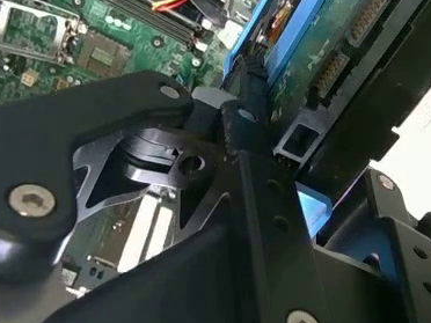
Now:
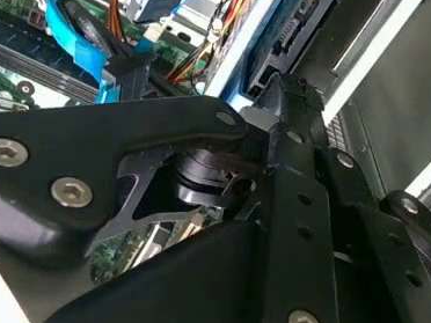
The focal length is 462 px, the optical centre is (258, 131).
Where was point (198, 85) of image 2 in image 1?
out of view
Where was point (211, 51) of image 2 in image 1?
out of view
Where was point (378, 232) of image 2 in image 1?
on the gripper
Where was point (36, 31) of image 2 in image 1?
out of view
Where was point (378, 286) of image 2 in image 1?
on the gripper
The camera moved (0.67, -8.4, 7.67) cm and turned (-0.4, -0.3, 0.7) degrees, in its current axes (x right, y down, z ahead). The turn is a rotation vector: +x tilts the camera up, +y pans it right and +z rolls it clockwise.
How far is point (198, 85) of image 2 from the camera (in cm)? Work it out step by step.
In image 1: out of view, so can't triangulate
Estimated depth ≈ 26.0 cm
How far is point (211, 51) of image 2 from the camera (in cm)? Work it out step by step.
In image 1: out of view, so can't triangulate
Estimated depth ≈ 24.6 cm
